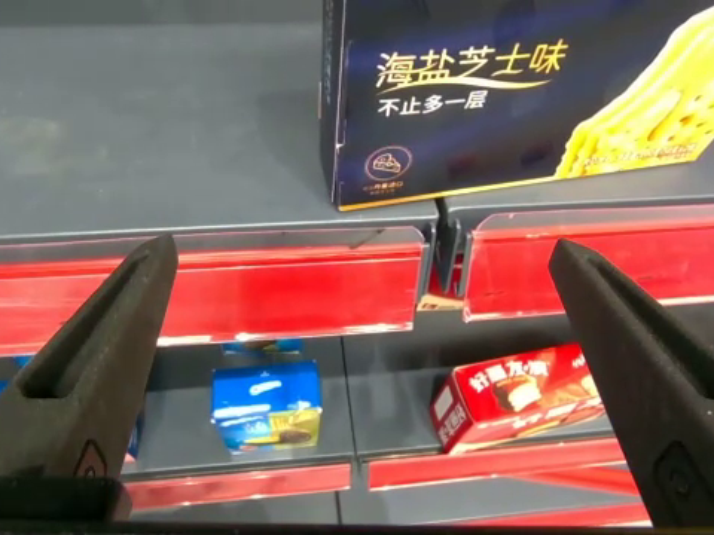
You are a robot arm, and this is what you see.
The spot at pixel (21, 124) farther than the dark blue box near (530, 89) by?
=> Roughly 0.039 m
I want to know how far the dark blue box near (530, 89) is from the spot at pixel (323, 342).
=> Roughly 0.464 m
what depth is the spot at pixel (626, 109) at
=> Roughly 0.180 m
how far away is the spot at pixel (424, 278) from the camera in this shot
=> Roughly 0.199 m
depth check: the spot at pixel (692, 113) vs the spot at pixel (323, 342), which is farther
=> The spot at pixel (323, 342)
